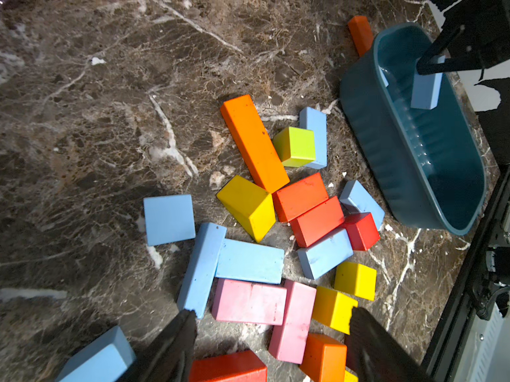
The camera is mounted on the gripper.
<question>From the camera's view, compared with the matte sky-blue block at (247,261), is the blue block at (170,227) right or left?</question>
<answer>left</answer>
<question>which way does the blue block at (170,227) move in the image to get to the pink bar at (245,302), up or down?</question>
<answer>down</answer>
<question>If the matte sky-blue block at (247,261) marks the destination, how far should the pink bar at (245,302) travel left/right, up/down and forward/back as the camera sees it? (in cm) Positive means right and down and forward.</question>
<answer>[+0.1, -2.9, +0.6]</answer>
